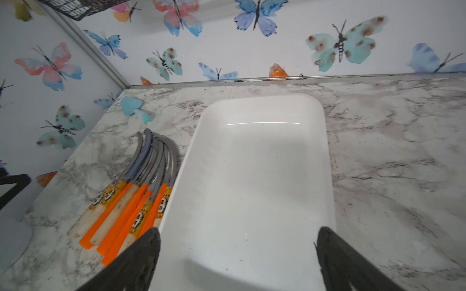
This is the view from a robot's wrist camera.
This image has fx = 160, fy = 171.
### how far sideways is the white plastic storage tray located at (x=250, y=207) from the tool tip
1.1 in to the right

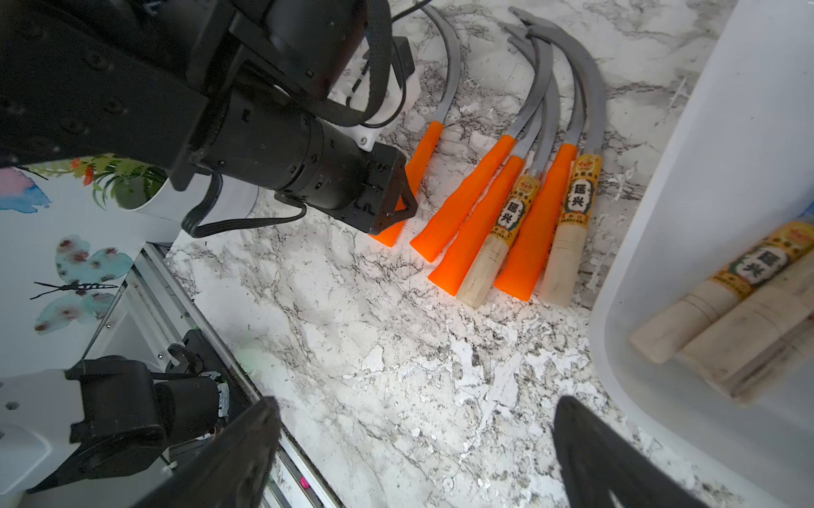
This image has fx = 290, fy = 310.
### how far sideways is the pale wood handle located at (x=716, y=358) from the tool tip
7.7 in to the right

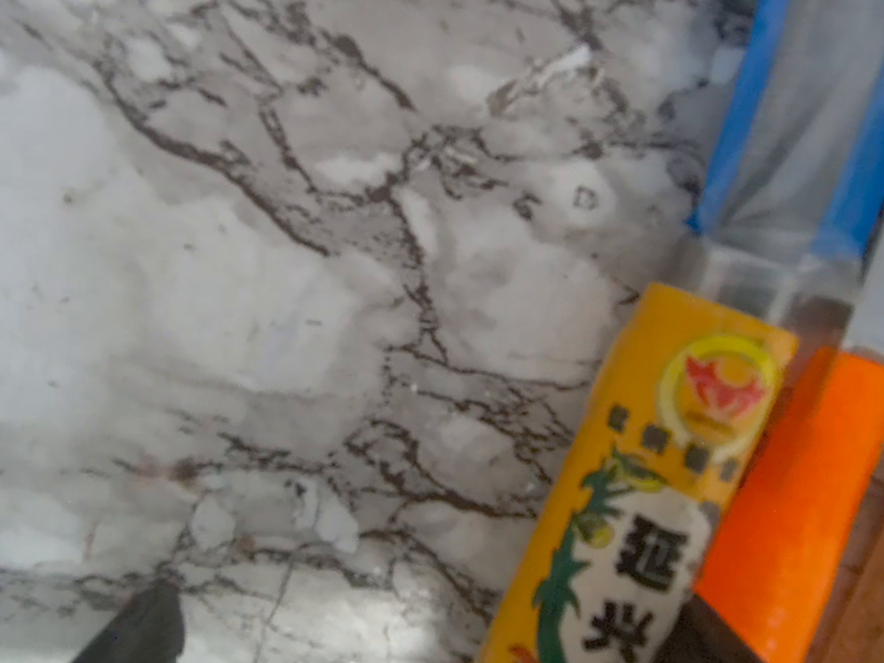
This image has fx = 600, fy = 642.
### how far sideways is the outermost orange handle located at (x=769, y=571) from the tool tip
2.3 in to the right

